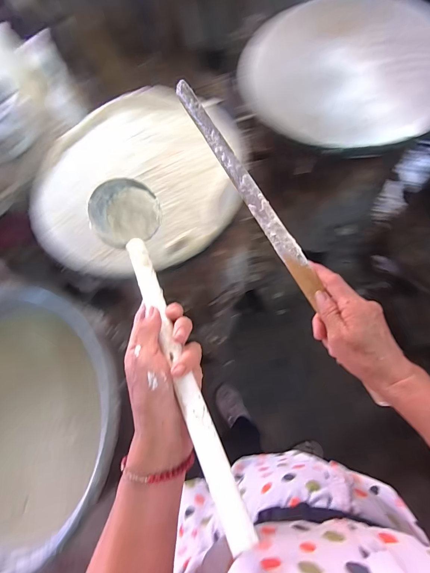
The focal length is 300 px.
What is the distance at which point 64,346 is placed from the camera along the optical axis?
73.8cm

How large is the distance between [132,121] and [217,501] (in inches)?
24.12

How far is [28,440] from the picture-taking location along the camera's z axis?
2.299 ft

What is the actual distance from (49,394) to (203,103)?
0.733 metres

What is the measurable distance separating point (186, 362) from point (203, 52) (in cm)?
130.3

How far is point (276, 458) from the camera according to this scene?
0.459 metres

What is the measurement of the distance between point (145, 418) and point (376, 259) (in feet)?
4.177

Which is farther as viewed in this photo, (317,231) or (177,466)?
(317,231)

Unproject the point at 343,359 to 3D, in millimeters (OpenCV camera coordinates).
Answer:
(133, 76, 312)

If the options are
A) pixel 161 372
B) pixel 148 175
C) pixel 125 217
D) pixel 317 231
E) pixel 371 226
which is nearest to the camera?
pixel 161 372

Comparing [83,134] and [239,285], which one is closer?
[83,134]

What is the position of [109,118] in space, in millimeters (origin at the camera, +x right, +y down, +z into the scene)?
(-204, -325, 581)

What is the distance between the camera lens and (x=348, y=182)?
0.636 m

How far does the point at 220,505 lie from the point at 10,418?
2.343 ft

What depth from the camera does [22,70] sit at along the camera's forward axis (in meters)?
0.851

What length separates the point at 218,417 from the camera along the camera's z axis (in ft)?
3.816

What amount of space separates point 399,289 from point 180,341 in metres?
1.046

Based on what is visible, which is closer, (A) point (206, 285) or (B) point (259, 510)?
(B) point (259, 510)

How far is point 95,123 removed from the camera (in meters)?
0.583

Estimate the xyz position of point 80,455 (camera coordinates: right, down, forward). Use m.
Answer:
(-0.308, 0.388, 0.689)

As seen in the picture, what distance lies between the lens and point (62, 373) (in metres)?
0.725

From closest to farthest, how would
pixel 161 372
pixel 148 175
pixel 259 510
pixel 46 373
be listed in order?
1. pixel 161 372
2. pixel 259 510
3. pixel 148 175
4. pixel 46 373

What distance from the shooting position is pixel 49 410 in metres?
0.717
